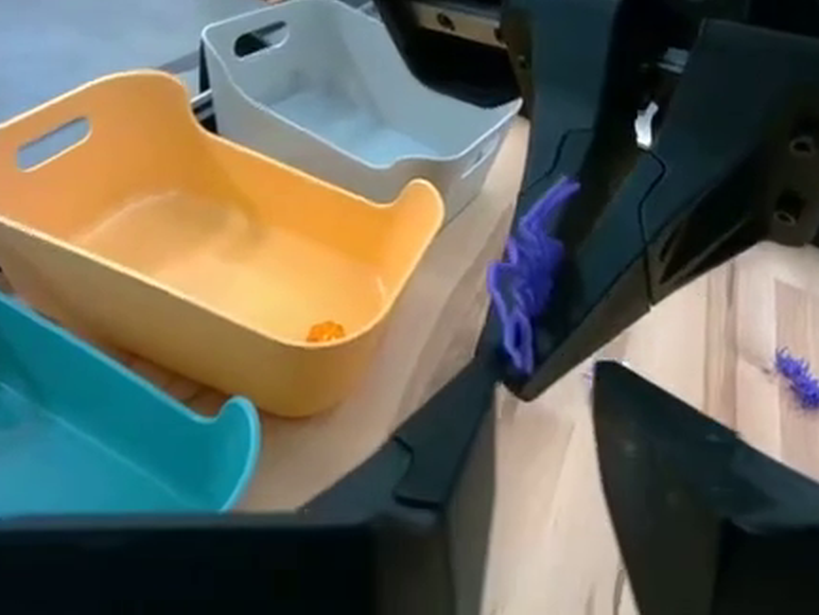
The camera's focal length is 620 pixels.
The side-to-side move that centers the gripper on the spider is 3 millimeters left.
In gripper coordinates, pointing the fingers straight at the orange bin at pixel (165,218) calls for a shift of 210 millimeters left and 36 millimeters down.
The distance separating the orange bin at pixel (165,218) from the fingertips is 341 millimeters.
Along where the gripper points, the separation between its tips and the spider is 12 millimeters.
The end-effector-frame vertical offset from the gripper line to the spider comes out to 15 millimeters up.
